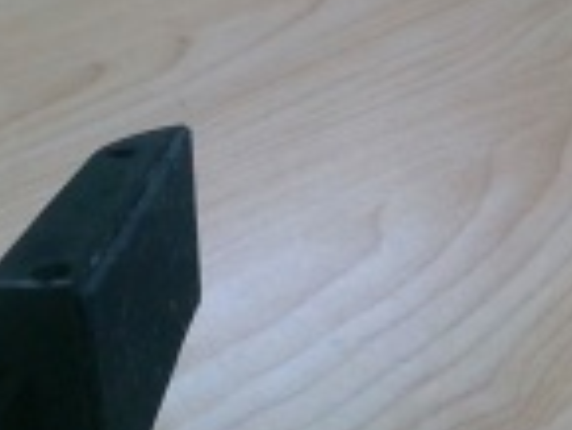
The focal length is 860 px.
<question>Is the point at <443, 53> nearer than 800 mm to the camera or not?</question>
<answer>Yes.</answer>
<question>Looking at this photo, is the point at <479, 25> or the point at <128, 203> farther from where the picture was taken? Use a full sentence.</question>
<answer>Of the point at <479, 25> and the point at <128, 203>, the one sitting further away is the point at <479, 25>.</answer>
<question>Say which is nearer to the lens: the point at <29, 25> or the point at <191, 388>. Use a full sentence.</question>
<answer>Out of the point at <29, 25> and the point at <191, 388>, closest to the camera is the point at <191, 388>.</answer>
<question>Straight-line distance, the point at <443, 53> to the point at <431, 266>, in mm? Use a full sentence.</question>
<answer>The direct distance between the point at <443, 53> and the point at <431, 266> works out to 100 mm.</answer>
<question>Range to the point at <499, 313>, in mm? Use a full sentence.</question>
<answer>From the lens, the point at <499, 313> is about 262 mm away.</answer>
